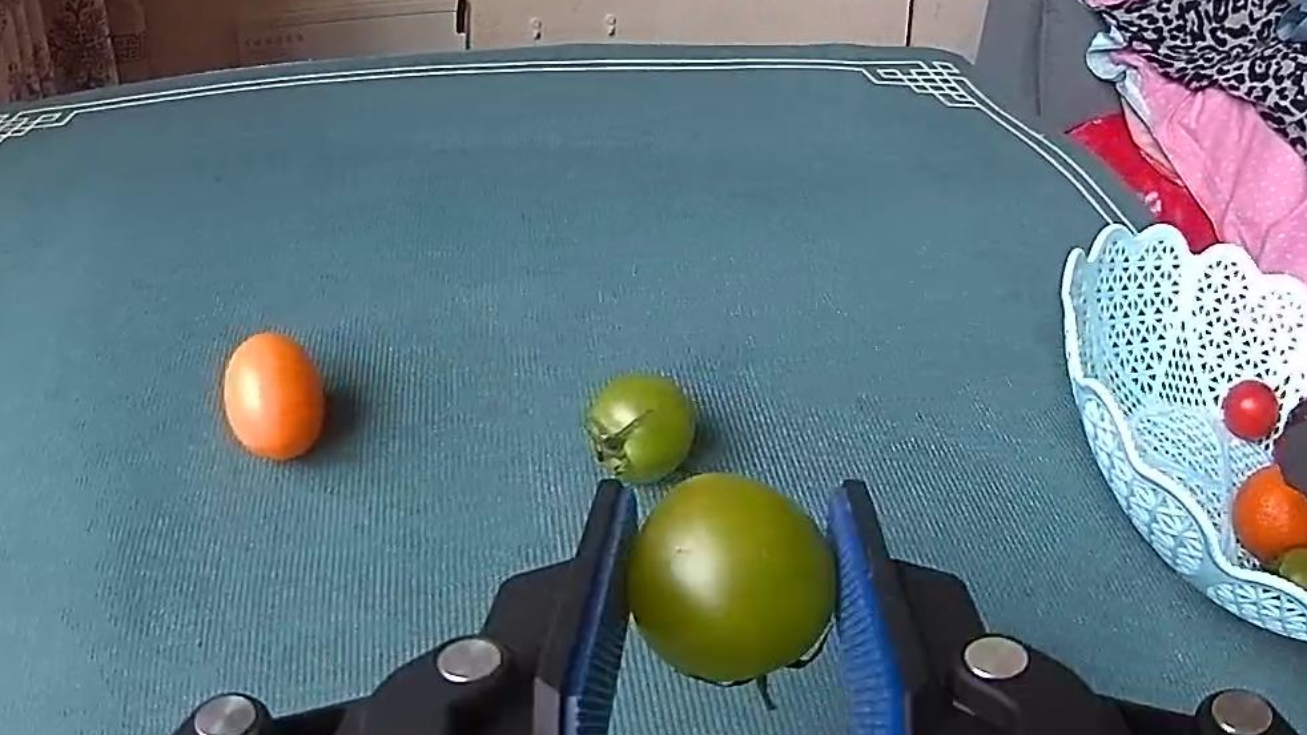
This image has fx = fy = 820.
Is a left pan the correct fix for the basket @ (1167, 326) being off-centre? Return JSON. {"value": "no"}
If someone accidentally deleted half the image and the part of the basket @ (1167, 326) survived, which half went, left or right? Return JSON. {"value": "left"}
